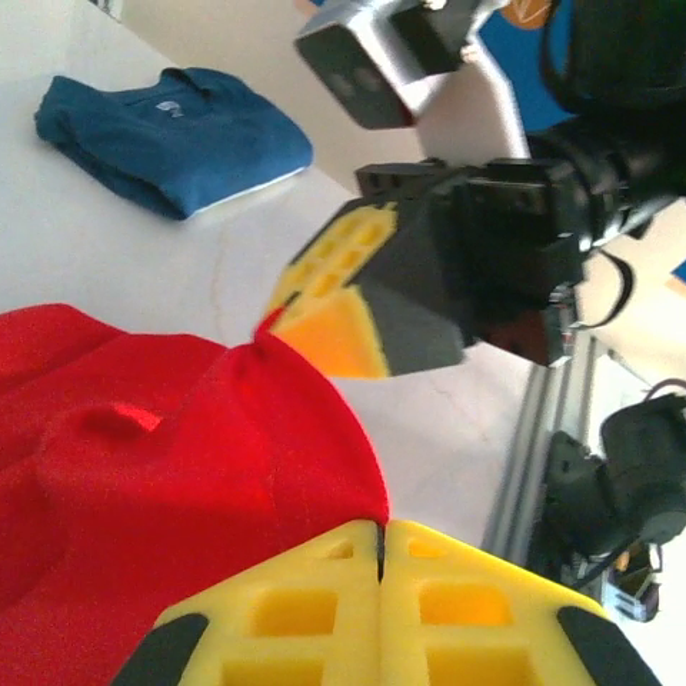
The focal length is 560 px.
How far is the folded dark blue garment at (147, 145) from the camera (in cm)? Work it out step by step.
Physical span ≈ 23.9 cm
Edges: (62, 151), (305, 135)
Span in the image = √((305 - 62)² + (151 - 135)²) = 244 px
Distance = focal length × physical span / span in the image = 560 × 23.9 / 244 = 54.9 cm
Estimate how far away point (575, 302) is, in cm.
19.3
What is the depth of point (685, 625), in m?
0.490
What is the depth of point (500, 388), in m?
0.571
